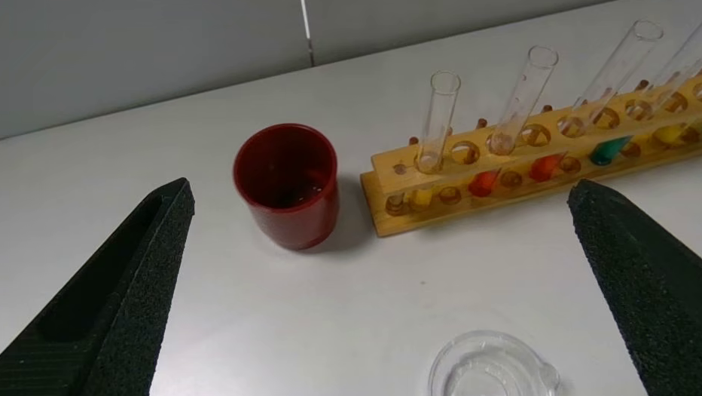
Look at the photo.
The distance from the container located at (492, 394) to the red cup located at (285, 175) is 25.2 centimeters.
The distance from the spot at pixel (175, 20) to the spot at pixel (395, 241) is 29.1 centimeters.
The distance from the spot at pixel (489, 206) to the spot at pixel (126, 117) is 38.8 centimeters.
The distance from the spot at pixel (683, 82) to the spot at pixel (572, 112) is 9.7 centimeters.
